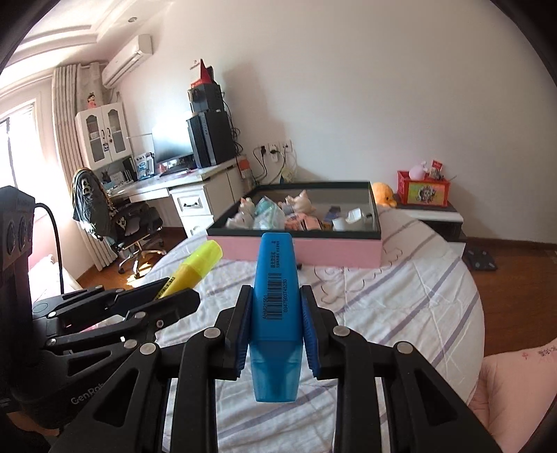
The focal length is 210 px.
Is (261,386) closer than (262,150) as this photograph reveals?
Yes

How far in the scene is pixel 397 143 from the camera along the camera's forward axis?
3.680 ft

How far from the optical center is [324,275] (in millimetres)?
289

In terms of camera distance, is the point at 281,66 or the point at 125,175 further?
the point at 125,175

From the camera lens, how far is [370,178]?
1.312 m

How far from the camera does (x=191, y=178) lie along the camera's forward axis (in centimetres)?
114.3

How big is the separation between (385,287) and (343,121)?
50.43 inches

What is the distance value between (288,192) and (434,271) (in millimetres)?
370

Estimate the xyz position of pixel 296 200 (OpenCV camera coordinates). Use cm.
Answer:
(4.2, -7.5, 41.7)

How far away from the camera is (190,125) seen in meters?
1.166

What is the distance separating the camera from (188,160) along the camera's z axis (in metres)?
1.611

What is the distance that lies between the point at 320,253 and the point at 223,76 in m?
1.623

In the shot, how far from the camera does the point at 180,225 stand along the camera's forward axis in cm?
220.6

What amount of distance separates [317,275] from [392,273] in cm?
10.7

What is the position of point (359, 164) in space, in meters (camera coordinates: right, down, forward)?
(0.564, -0.491, 1.296)

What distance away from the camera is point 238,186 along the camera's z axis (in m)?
1.466

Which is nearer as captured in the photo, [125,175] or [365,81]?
[365,81]

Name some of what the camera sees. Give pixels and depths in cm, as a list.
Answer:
- blue highlighter (274, 296): 10.7 cm
- striped bed (400, 296): 22.2 cm
- desk (181, 186): 120.6 cm
